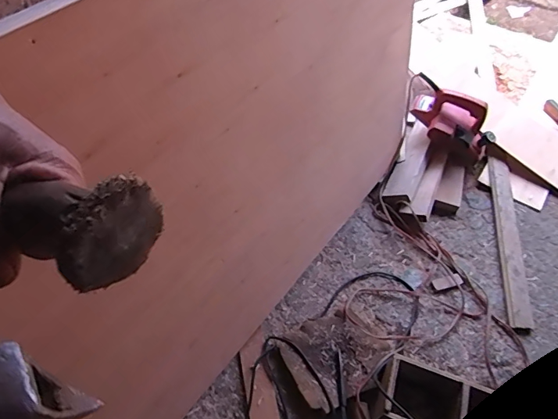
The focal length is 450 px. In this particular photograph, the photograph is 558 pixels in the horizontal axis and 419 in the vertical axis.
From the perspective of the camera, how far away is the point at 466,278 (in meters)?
1.146

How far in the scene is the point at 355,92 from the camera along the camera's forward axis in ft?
3.287

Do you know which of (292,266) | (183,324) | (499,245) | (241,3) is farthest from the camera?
(499,245)

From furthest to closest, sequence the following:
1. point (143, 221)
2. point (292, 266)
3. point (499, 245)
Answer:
1. point (499, 245)
2. point (292, 266)
3. point (143, 221)

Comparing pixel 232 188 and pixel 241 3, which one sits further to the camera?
pixel 232 188

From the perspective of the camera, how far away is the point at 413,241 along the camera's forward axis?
120.8cm

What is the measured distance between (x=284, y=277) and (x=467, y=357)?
457mm

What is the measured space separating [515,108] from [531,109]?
2.96 inches

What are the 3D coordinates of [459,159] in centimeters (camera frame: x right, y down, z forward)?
(53.3, -14.9, 132.6)

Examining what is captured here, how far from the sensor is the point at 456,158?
1.315 m

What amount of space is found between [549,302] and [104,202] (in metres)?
1.220

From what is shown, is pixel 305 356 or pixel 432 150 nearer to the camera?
pixel 305 356

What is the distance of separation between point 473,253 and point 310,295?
47.0 cm

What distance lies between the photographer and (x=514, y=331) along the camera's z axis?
1.067 m

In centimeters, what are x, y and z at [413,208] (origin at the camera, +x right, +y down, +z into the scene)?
(36.7, -0.3, 122.1)

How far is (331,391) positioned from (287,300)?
0.233 m

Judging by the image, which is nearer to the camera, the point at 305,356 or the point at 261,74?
the point at 261,74

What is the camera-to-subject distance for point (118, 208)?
8.31 inches

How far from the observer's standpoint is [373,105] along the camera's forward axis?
113.3 cm

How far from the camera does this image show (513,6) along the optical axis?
221.7 cm

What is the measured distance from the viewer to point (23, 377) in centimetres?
17.2

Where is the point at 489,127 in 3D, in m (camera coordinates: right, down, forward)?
(0.655, -0.256, 1.394)

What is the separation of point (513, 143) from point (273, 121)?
977 millimetres
